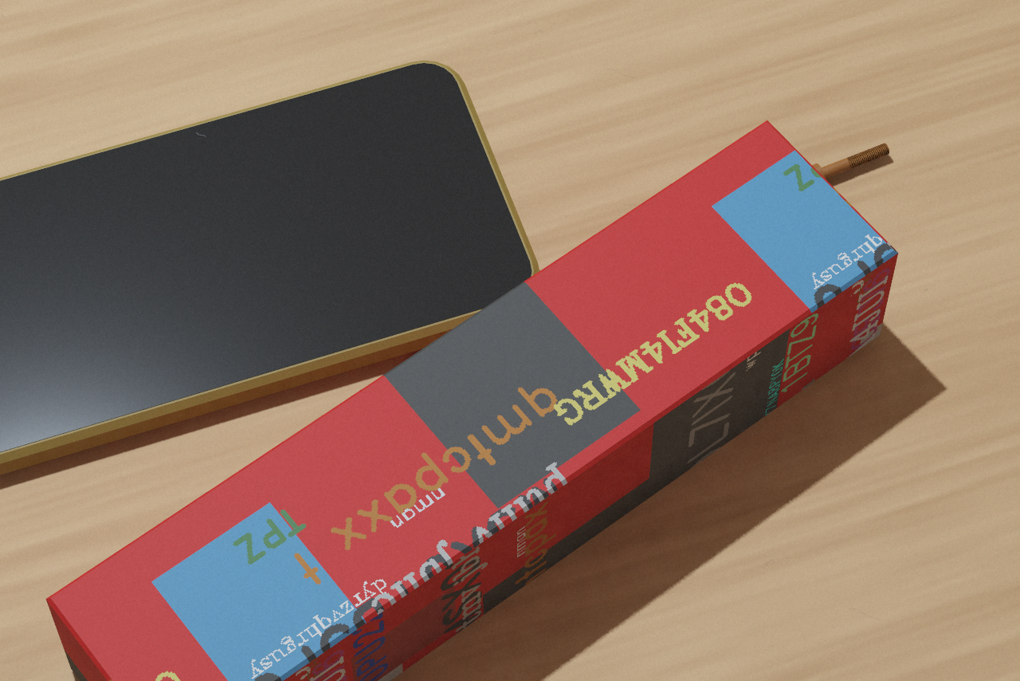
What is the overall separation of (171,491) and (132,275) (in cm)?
5.4

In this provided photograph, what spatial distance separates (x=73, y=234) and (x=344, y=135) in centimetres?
6.9

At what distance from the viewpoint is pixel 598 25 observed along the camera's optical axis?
0.688m

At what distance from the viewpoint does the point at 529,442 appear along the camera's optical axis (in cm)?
58.6

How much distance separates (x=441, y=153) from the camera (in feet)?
2.161

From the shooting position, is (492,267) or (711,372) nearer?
(711,372)

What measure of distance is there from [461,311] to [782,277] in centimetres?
7.8

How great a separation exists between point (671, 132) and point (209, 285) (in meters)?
0.120

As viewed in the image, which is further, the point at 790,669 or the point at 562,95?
the point at 562,95

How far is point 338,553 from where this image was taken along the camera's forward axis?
573 mm

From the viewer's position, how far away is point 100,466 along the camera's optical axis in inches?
24.67

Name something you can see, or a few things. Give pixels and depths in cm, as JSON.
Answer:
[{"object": "bolt", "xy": [853, 161], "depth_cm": 66.2}]

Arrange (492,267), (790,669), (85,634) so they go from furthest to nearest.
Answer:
(492,267) > (790,669) > (85,634)

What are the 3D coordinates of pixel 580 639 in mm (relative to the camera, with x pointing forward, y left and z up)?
(605, -16, -66)

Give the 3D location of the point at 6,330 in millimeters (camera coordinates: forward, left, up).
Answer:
(635, 116, 2)

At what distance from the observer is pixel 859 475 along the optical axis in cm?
62.5

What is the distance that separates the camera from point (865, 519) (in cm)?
61.9

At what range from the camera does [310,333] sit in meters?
0.634
